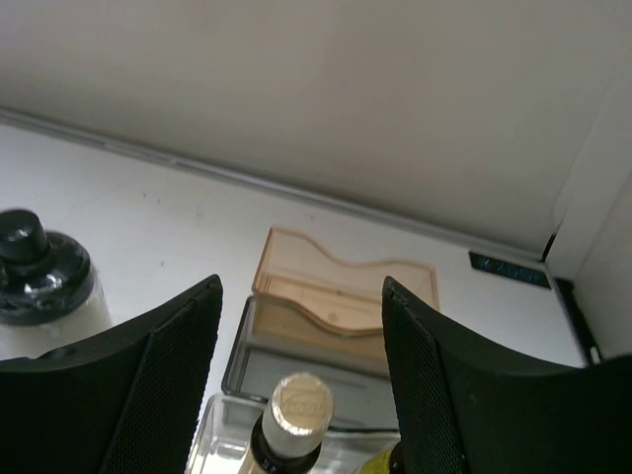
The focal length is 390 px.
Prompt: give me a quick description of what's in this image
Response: Two black gripper fingers reach over a white surface with open bins, a bottle with a pale cap between the fingers, a dark-lidded container on the left and a small dark device near the back right.

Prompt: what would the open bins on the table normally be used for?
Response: They're normally used for holding and sorting small items.

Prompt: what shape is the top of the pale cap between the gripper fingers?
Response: The top of the pale cap is round.

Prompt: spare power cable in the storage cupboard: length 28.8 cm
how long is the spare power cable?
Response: The spare power cable is 28.8 cm long.

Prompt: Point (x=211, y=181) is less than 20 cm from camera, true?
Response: no

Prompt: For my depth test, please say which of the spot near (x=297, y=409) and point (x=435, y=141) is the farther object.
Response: point (x=435, y=141)

